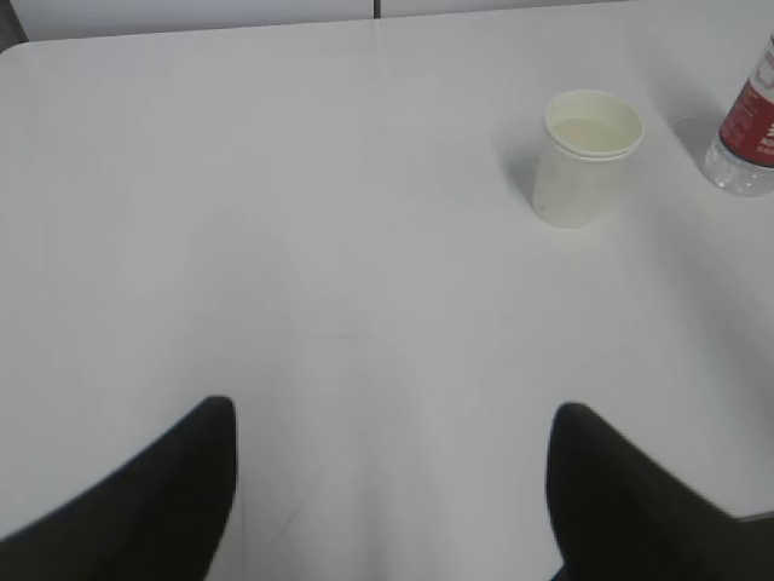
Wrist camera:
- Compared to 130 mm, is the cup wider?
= No
